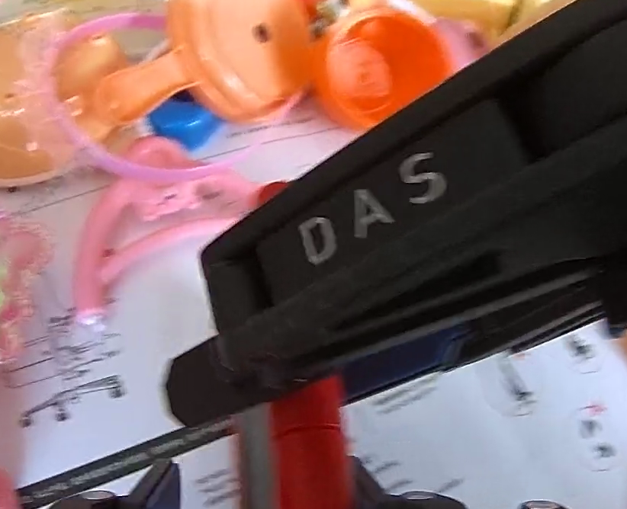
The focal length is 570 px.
Q1. distance from pixel (329, 487) to pixel (555, 488) in cm?
A1. 14.4 cm

Q2. Where along the depth axis is pixel (329, 487), counting from the camera in cm?
A2. 10.3 cm

Q3. Estimate the true distance between pixel (152, 154) and pixel (108, 300). I need it in cm.
A3. 6.8 cm

Q4. For this image, determine the depth of pixel (152, 154). I need it in cm.
A4. 23.8 cm

Q5. Determine whether pixel (79, 358) or pixel (574, 387) is closer to the camera.
A5. pixel (79, 358)

